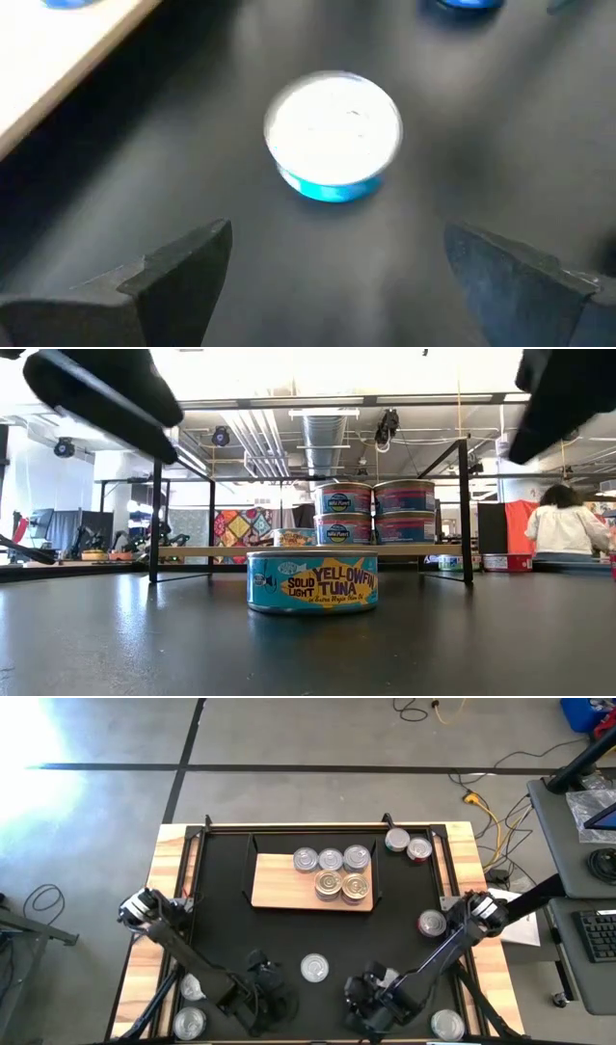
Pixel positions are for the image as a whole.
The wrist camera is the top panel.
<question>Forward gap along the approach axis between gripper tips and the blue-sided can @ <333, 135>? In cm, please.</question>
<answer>approx. 9.7 cm</answer>
